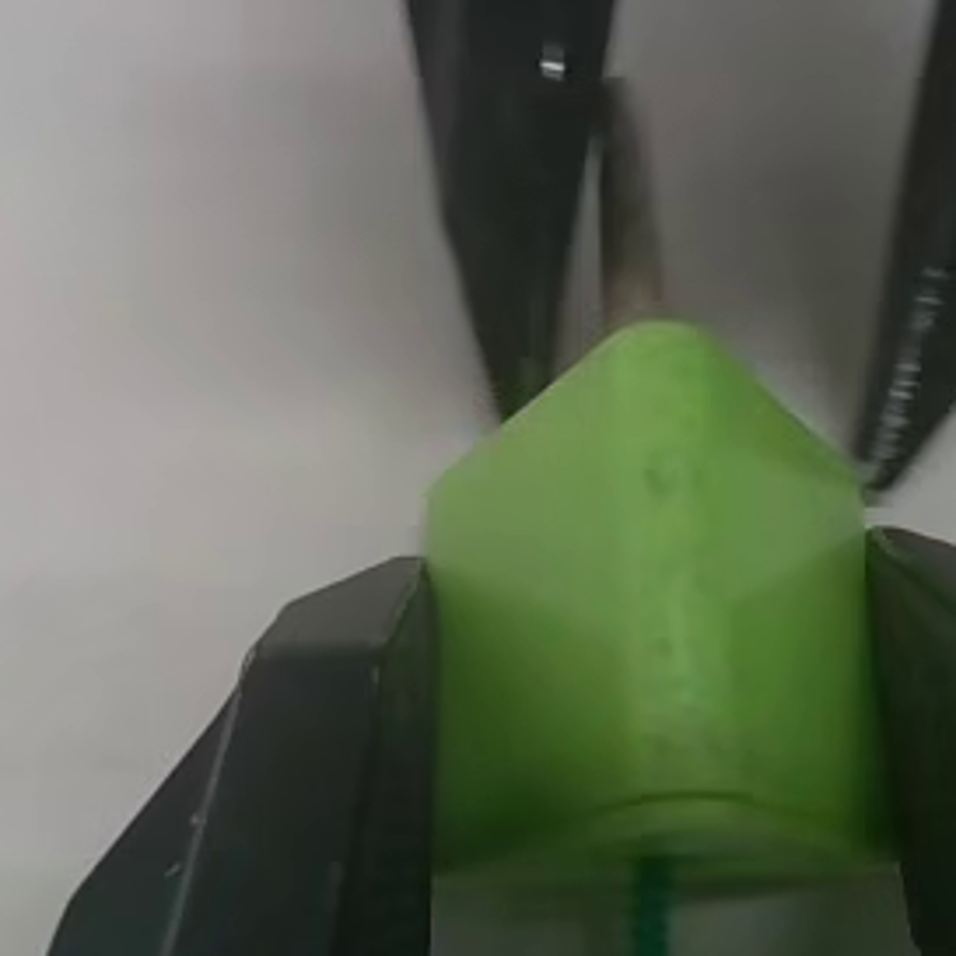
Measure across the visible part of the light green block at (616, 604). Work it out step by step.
Real size ≈ 2.8 cm
Endpoints: (441, 612), (865, 593)
Apparent size = sqrt((865 - 441)^2 + (612 - 593)^2) = 424 px
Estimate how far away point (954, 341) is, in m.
0.10
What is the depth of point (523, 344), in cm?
10.2
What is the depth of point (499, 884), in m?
0.09
